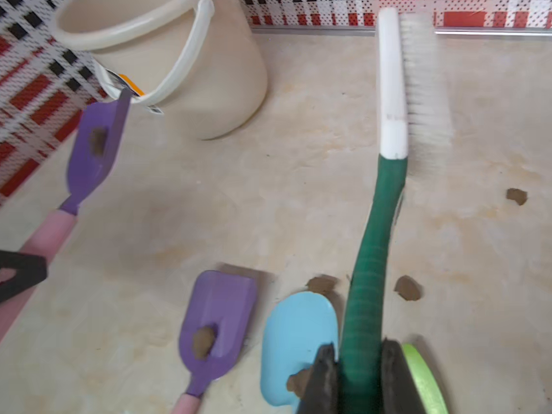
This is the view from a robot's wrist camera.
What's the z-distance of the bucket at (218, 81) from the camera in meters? Around 0.433 m.
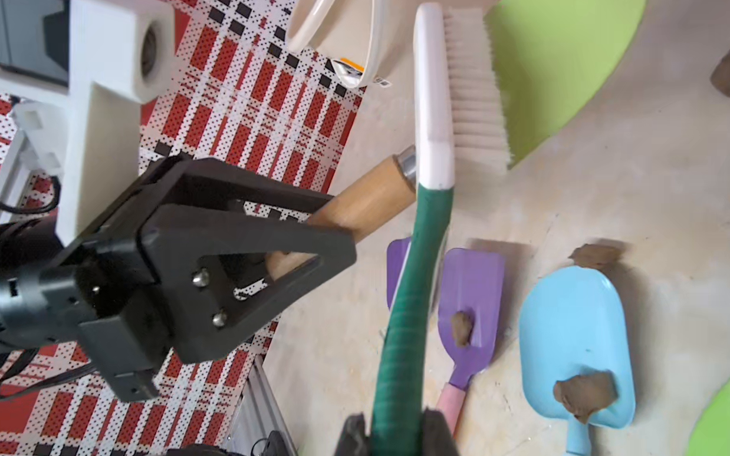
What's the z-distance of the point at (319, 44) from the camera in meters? Around 0.406 m.
